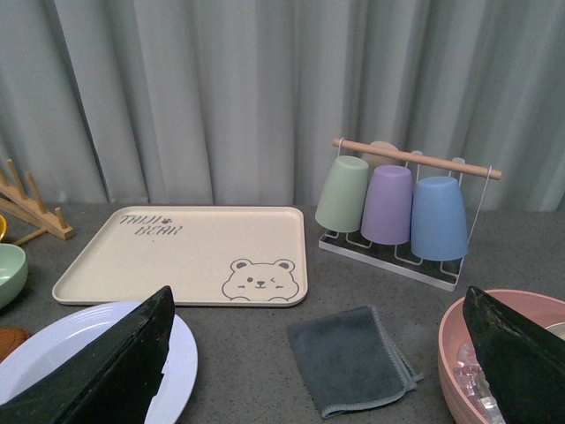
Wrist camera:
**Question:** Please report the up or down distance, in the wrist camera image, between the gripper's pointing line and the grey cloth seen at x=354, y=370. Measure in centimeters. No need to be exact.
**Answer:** down by 29 centimetres

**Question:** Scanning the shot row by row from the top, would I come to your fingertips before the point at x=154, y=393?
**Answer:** yes

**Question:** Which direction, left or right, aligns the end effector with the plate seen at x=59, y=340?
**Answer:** left

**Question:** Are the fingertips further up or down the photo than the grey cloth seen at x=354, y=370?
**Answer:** up

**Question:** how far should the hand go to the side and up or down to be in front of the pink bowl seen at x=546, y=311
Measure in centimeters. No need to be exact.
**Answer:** right by 28 centimetres, then down by 21 centimetres

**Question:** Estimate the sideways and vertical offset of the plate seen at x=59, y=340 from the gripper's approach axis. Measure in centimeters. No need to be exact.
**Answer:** left by 28 centimetres, then down by 27 centimetres

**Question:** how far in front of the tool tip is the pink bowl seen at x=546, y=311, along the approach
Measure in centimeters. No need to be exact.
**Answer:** 21 centimetres

